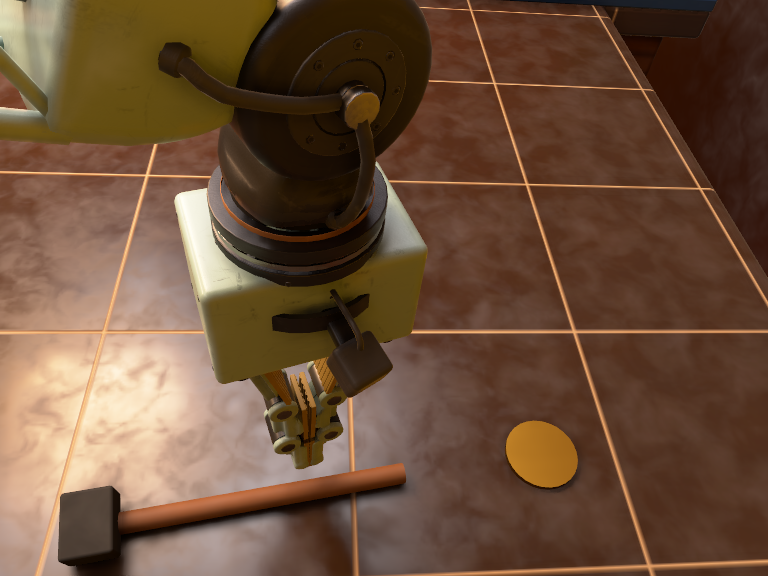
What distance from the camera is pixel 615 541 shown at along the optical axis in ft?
1.833

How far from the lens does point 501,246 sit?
789 mm

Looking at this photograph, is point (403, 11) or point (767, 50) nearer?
point (403, 11)

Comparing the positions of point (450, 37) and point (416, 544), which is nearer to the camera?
point (416, 544)

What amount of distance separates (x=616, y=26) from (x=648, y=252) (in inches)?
27.44

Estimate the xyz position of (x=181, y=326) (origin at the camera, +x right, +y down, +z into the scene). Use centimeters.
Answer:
(-21.2, 4.0, 67.0)

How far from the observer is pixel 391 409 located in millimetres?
626

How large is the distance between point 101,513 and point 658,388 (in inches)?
21.23

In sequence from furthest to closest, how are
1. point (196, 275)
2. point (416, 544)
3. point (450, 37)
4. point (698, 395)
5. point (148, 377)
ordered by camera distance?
point (450, 37) → point (698, 395) → point (148, 377) → point (416, 544) → point (196, 275)

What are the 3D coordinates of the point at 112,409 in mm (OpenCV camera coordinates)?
(-254, 114, 601)

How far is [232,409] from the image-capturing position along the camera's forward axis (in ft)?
2.007

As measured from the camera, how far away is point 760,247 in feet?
4.451

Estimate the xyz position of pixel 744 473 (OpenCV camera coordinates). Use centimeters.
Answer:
(34.4, 17.7, 61.3)

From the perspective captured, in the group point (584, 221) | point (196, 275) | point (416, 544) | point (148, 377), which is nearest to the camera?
point (196, 275)

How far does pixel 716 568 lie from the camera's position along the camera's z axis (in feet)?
1.807

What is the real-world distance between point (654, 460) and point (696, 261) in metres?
0.302

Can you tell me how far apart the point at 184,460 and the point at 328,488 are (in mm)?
134

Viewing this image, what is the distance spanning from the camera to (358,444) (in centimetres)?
59.9

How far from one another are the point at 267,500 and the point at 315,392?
12.9cm

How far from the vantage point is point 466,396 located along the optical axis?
64.3 centimetres

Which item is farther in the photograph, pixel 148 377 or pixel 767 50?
pixel 767 50

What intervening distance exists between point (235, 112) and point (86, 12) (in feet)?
0.200

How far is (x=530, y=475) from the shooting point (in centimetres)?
58.7
